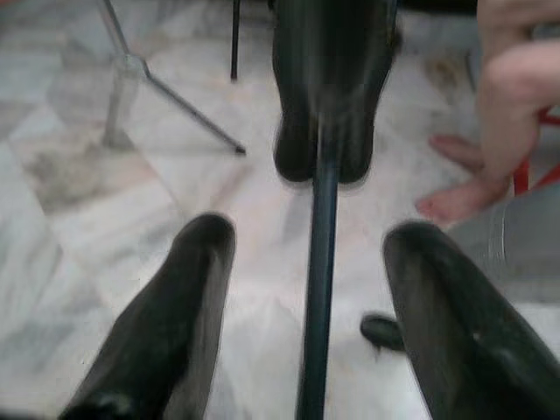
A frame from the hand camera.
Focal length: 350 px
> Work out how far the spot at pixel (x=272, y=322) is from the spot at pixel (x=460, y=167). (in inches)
A straight line from the spot at pixel (x=272, y=322) to the spot at pixel (x=460, y=167) would be 25.8 in long.
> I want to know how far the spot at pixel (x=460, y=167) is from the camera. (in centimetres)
In this image, the depth of the spot at pixel (x=460, y=167) is roughly 95.7 cm.
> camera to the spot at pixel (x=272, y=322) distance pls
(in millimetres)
In this image, the depth of the spot at pixel (x=272, y=322) is roughly 765 mm.
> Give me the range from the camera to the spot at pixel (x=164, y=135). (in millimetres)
The spot at pixel (x=164, y=135) lies at roughly 1039 mm from the camera.
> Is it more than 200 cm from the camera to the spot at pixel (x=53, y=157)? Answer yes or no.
no
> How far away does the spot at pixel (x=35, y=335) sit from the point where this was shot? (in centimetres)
The z-distance from the camera to the spot at pixel (x=35, y=335) is 78.5 cm.
